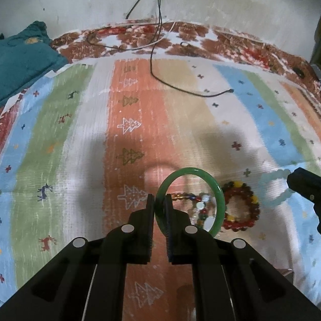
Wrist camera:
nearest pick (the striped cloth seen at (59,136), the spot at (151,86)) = striped cloth seen at (59,136)
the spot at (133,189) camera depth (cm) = 22
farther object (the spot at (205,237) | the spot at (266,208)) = spot at (266,208)
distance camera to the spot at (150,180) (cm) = 22
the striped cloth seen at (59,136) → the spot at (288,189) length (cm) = 45
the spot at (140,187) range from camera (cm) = 22
